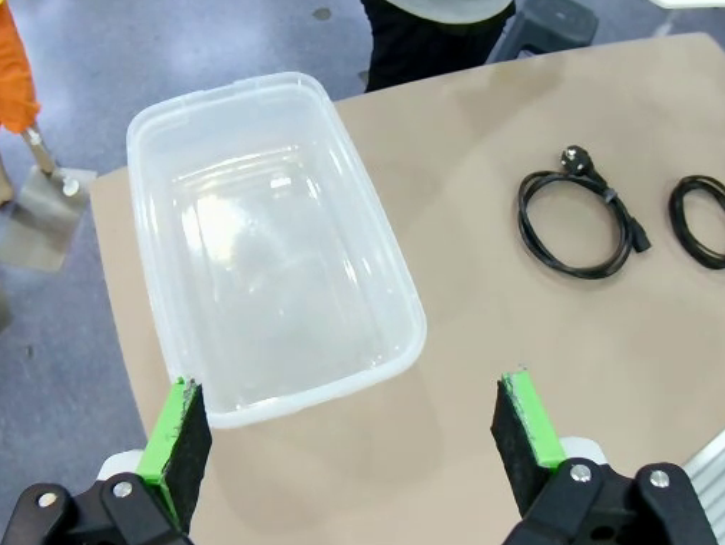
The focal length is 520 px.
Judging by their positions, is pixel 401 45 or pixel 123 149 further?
pixel 123 149

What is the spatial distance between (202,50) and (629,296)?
1.86 metres

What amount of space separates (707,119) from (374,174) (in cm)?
61.2

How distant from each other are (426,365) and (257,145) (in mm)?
313

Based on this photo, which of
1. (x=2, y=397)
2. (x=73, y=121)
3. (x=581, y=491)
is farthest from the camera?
(x=73, y=121)

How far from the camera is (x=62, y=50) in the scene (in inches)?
72.81

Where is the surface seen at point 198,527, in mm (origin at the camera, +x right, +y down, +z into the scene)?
(-152, 240, 432)

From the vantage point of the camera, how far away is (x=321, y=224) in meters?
0.57

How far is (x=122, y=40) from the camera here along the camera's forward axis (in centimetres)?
188.8

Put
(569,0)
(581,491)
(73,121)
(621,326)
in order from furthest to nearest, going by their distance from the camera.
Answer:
(73,121) > (569,0) > (621,326) > (581,491)

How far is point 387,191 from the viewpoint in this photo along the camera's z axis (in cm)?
60.5

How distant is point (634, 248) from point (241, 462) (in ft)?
1.73

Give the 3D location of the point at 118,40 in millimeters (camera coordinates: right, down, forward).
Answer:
(-1035, -977, 1885)

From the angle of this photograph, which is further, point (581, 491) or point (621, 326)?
point (621, 326)

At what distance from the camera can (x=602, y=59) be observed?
2.491ft

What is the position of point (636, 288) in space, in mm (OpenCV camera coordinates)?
(339, 22, 582)

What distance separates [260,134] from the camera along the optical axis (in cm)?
57.0

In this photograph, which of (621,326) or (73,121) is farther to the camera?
(73,121)

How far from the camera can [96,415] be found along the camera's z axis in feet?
4.21

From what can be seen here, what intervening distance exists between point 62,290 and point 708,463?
1.67 m

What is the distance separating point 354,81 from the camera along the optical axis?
1.86 meters

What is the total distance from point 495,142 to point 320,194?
0.802 feet

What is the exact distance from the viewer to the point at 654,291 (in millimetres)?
582
